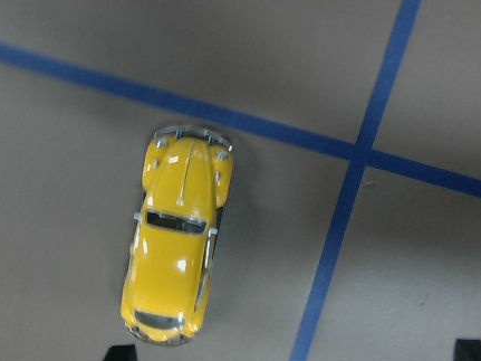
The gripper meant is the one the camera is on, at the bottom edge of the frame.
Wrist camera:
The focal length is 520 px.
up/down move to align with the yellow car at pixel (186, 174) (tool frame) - Up: 4.4 cm
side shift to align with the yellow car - Left: 4.6 cm
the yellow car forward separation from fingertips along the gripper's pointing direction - 11.5 cm
